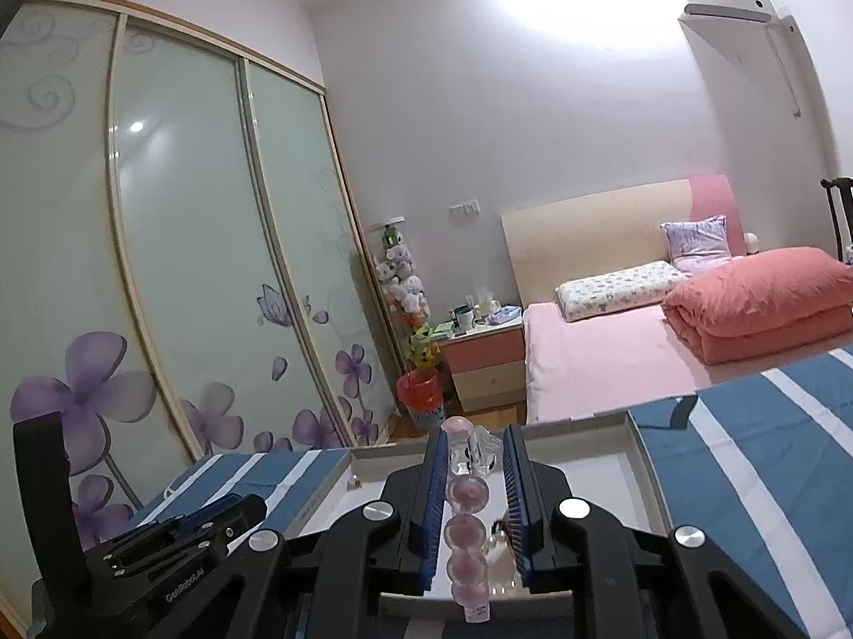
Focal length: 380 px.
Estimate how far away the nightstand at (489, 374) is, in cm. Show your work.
True size ≈ 47.0 cm
Edges: (479, 324), (496, 406)
Size in pixels = sqrt((496 - 479)^2 + (406 - 324)^2) = 84 px
Depth = focal length * true size / size in pixels = 380 * 47.0 / 84 = 212.6 cm
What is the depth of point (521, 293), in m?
2.170
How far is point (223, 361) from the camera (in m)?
1.097
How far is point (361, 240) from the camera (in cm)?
224.3
